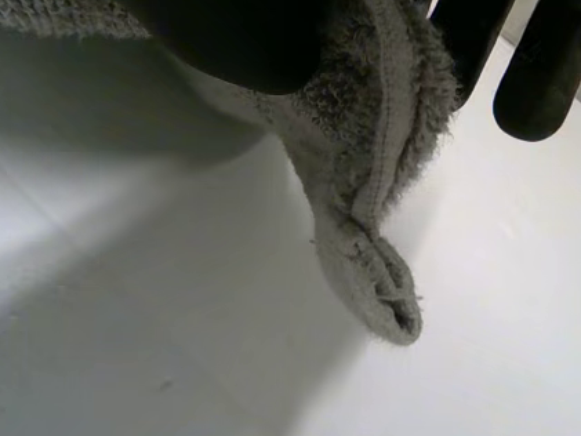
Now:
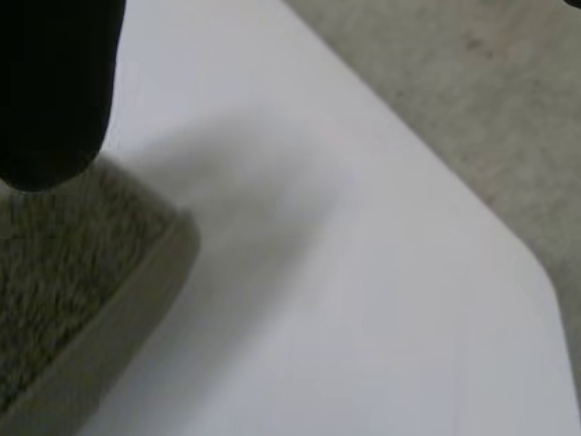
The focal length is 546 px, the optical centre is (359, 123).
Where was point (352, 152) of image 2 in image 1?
[558, 136]
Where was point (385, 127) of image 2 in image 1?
[575, 114]
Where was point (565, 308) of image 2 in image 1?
out of view
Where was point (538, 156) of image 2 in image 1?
out of view
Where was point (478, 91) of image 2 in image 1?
out of view
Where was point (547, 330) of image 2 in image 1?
out of view
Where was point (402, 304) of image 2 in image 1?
out of view
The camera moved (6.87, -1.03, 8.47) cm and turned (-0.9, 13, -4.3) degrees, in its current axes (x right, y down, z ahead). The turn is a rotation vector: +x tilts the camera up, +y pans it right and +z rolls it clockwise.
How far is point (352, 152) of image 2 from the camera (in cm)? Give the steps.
In image 1: (558, 136)
Lens distortion: small
Corrected for the turn = (558, 136) rotated by (0.9, -13, 4.3) degrees = (425, 137)
Parallax in x = 425 - 352 = 73 px
Pixels from centre = 425 - 359 = 66 px
Depth = (focal length * move right - pixels from centre * move ahead) / parallax = (546 * 6.87 - 66 * 8.47) / 73 = (3751.02 - 559.02) / 73 = 3192 / 73 = 43.7 cm
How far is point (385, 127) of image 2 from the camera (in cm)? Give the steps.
In image 1: (575, 114)
Lens distortion: small
Corrected for the turn = (575, 114) rotated by (0.9, -13, 4.3) degrees = (442, 117)
Parallax in x = 442 - 385 = 57 px
Pixels from centre = 442 - 359 = 83 px
Depth = (focal length * move right - pixels from centre * move ahead) / parallax = (546 * 6.87 - 83 * 8.47) / 57 = (3751.02 - 703.01) / 57 = 3048.01 / 57 = 53.5 cm
